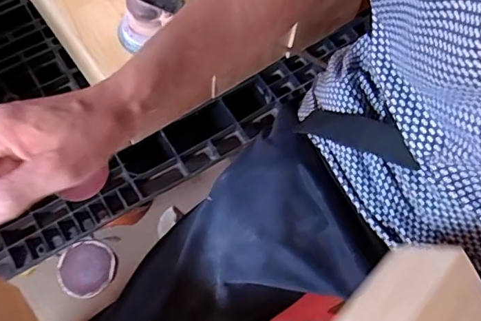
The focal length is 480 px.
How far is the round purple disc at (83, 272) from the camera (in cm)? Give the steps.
Edges: (57, 267), (116, 267)
Physical span ≈ 12.7 cm
Span in pixels = 116 − 57 = 59 px
Distance from the camera = focal length × physical span / span in pixels = 480 × 12.7 / 59 = 103.3 cm
